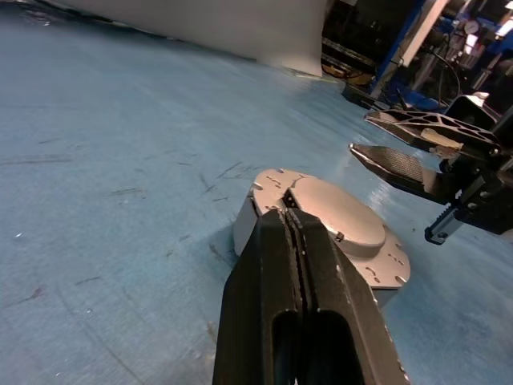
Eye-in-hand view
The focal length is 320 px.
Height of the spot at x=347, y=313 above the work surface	7.5 cm.
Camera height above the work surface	11.5 cm.
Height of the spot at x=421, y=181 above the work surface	6.4 cm.
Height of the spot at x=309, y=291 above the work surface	7.2 cm.
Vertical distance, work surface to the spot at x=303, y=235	7.4 cm.
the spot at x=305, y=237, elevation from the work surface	7.4 cm.
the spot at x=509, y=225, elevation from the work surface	6.9 cm.
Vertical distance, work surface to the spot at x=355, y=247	4.5 cm.
